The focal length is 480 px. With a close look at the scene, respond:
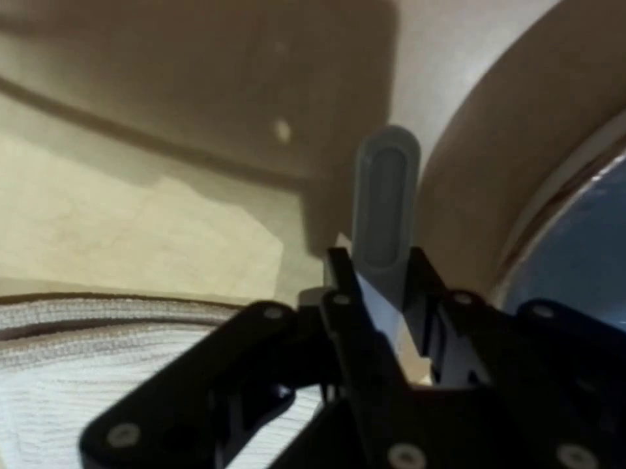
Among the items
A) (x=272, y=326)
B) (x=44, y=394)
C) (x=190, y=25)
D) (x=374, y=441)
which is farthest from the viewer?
(x=44, y=394)

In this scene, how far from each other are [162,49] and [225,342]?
0.09m

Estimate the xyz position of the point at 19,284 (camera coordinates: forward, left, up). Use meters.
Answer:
(0.189, 0.120, -0.020)

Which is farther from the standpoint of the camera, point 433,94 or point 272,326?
point 433,94

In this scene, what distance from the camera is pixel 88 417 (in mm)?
228

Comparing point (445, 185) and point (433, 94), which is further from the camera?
point (445, 185)

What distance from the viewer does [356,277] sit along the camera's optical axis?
145 mm

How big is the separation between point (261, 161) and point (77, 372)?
112 millimetres

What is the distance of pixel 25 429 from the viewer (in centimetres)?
22.5

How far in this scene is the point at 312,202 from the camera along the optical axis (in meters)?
0.18

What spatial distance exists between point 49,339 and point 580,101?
20.7 centimetres

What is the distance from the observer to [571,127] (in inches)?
6.58

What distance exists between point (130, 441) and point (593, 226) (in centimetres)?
17.7

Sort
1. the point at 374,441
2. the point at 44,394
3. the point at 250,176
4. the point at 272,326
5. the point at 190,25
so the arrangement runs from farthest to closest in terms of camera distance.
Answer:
the point at 44,394 > the point at 250,176 > the point at 190,25 > the point at 272,326 > the point at 374,441

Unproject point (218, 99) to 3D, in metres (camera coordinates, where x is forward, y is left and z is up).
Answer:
(0.150, 0.030, 0.043)

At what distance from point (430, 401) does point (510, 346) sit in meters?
0.02

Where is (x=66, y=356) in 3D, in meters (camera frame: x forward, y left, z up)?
(0.177, 0.093, -0.046)

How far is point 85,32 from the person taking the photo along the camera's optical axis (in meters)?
0.13

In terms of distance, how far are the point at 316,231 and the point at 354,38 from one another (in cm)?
7.2

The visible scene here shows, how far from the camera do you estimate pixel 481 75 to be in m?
0.15

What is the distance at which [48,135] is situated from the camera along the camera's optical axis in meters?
0.15

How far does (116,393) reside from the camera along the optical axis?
21.6 cm

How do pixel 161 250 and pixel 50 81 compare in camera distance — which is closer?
pixel 50 81
